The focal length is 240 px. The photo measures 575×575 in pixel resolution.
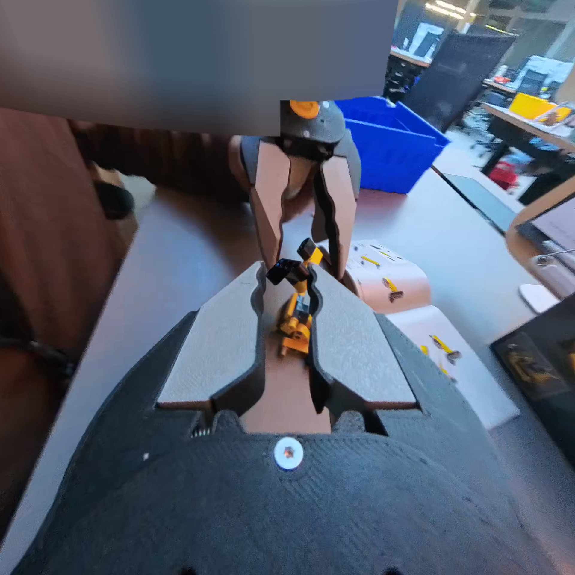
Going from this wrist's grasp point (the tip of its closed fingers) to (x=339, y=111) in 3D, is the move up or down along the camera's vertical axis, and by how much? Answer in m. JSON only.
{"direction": "up", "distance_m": 0.139}

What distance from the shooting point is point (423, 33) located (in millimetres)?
4181

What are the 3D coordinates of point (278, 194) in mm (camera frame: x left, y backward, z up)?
(7, -176, 68)

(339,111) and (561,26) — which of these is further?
(561,26)

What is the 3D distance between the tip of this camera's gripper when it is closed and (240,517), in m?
0.124

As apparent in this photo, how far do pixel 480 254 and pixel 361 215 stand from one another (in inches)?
7.84

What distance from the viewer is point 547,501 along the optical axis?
174 millimetres

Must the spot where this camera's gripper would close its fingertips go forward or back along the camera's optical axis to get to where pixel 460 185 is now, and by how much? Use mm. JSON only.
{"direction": "forward", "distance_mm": 410}

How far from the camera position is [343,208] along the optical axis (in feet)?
0.621

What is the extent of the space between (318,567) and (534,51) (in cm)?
753.9

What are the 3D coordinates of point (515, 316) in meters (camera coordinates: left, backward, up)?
(-0.285, -0.301, -0.036)

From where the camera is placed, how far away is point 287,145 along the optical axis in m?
0.191

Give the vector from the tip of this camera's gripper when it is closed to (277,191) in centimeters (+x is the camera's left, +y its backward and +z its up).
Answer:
(0.7, -2.4, 5.7)

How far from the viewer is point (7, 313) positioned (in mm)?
158

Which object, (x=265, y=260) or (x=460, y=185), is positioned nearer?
(x=265, y=260)

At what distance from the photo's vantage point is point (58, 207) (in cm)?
19.7

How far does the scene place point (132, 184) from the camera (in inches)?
19.83

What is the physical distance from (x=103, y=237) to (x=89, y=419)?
17.0 cm

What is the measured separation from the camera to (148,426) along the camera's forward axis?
0.190 feet

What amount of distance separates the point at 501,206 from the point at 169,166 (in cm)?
65.7

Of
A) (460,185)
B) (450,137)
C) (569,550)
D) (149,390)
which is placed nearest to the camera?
(149,390)

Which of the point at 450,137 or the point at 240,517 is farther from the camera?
the point at 450,137

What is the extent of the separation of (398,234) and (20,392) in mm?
440

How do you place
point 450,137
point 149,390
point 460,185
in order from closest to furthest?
point 149,390 → point 460,185 → point 450,137

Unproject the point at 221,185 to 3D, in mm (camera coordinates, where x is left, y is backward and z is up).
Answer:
(87, -319, 135)

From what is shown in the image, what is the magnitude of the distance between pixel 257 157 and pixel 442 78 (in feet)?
5.620

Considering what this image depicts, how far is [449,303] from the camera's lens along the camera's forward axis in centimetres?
29.4
